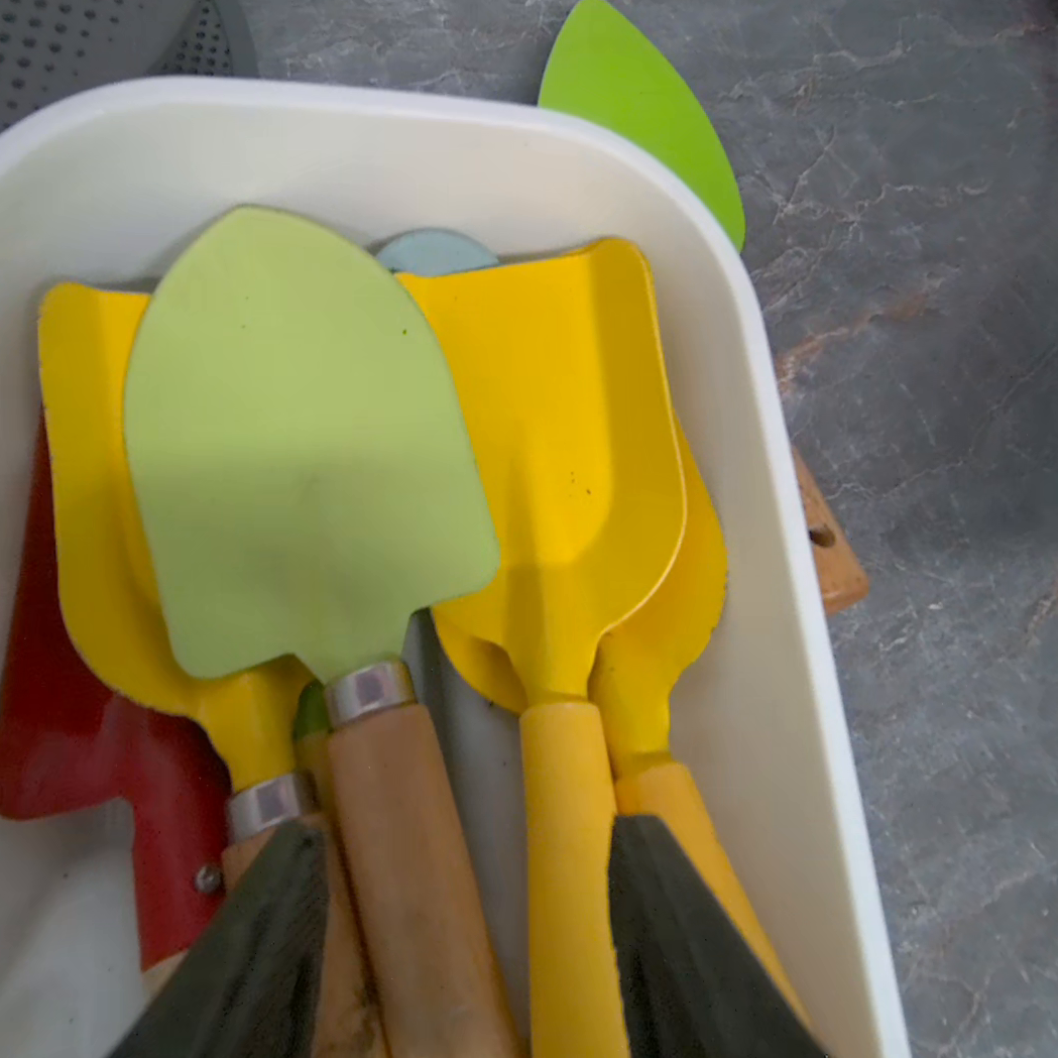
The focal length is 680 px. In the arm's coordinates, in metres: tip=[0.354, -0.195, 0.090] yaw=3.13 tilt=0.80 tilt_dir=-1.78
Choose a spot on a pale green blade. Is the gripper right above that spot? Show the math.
Pale green blade: pixel (298, 436)
Where the gripper would land: (423, 822)
Error right in the picture: about -0.028 m
Error up in the picture: about 0.072 m
Picture right, in the arm's axes = (cos(yaw), sin(yaw)) = (cos(3.13), sin(3.13)) = (-1.000, 0.012)
Picture up, in the arm's axes = (-sin(yaw), cos(yaw)) = (-0.012, -1.000)
Move = error right * picture right + error up * picture up = -0.028 * (-1.000, 0.012) + 0.072 * (-0.012, -1.000) = (0.027, -0.072) m
New position = tip + move = (0.354, -0.195) + (0.027, -0.072) = (0.381, -0.267) m
Length of the move = sqrt(0.027^2 + (-0.072)^2) = 0.077 m
Lined up (within 0.02 m)? 0.077 >= 0.02, so no
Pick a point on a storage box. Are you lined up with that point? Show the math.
Storage box: pixel (96, 188)
Where the gripper would land: (423, 822)
Error right in the picture: about -0.067 m
Error up in the picture: about 0.108 m
Picture right, in the arm's axes = (cos(yaw), sin(yaw)) = (cos(3.13), sin(3.13)) = (-1.000, 0.012)
Picture up, in the arm's axes = (-sin(yaw), cos(yaw)) = (-0.012, -1.000)
Move = error right * picture right + error up * picture up = -0.067 * (-1.000, 0.012) + 0.108 * (-0.012, -1.000) = (0.066, -0.109) m
New position = tip + move = (0.354, -0.195) + (0.066, -0.109) = (0.420, -0.304) m
Length of the move = sqrt(0.066^2 + (-0.109)^2) = 0.127 m
Lined up (within 0.02 m)? 0.127 >= 0.02, so no
